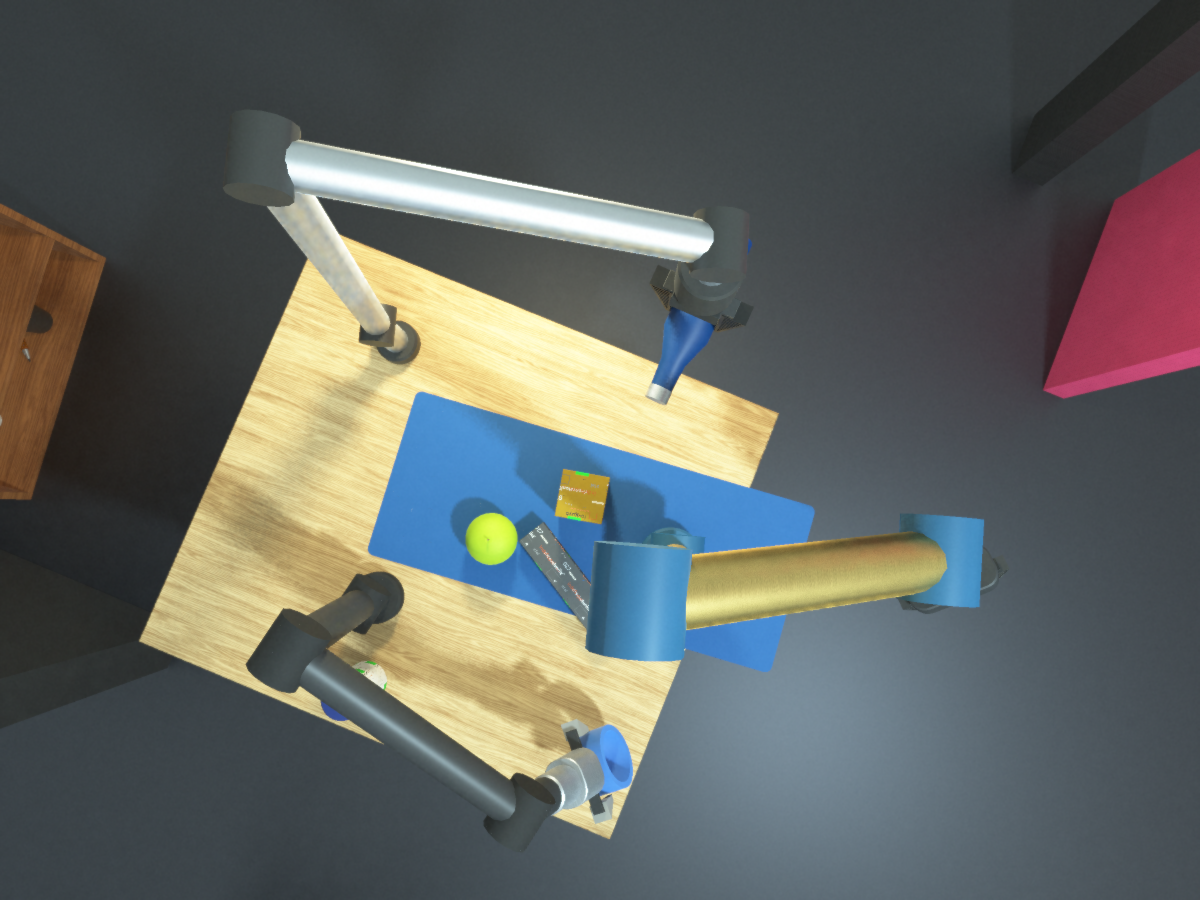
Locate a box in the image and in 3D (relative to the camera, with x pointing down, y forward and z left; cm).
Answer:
[559, 569], at (19.0, 142.4, 6.5)

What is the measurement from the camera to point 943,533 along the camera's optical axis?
2.901 feet

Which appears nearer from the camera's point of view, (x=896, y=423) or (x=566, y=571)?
(x=566, y=571)

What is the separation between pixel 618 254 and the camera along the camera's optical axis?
2293 mm

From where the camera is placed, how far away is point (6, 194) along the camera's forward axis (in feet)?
7.55

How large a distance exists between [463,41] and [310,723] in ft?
5.85

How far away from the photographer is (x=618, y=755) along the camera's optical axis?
1.36 m

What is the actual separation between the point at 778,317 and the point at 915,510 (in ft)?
1.96

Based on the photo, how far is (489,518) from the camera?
1403 mm

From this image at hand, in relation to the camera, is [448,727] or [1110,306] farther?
[1110,306]

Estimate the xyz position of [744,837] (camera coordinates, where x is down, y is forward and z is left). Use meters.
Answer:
(0.951, 2.194, -0.355)

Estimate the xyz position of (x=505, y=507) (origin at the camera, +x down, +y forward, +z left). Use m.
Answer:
(0.094, 1.467, 0.155)

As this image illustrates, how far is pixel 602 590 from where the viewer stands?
2.335 feet

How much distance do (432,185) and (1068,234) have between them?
210.1 centimetres

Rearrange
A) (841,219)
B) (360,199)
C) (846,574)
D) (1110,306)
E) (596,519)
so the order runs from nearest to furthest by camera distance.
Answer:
1. (360,199)
2. (846,574)
3. (596,519)
4. (1110,306)
5. (841,219)

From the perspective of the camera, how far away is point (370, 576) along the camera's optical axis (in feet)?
4.67

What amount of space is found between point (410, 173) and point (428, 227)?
1649 millimetres

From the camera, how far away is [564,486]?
1.34m
